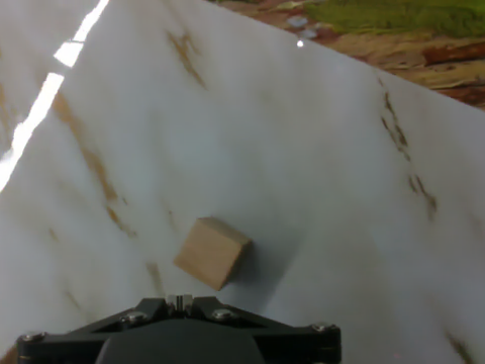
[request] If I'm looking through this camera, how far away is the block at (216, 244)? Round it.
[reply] 0.25 meters
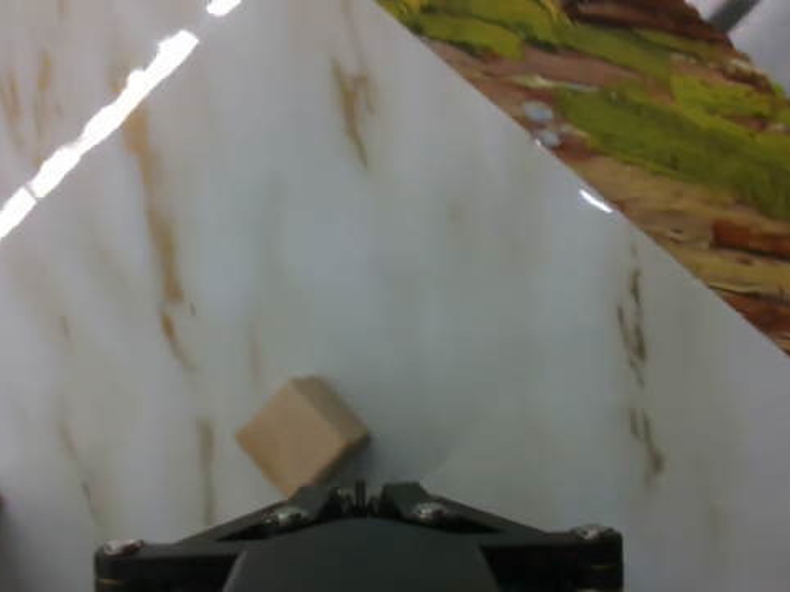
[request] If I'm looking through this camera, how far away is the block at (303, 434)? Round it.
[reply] 0.26 meters
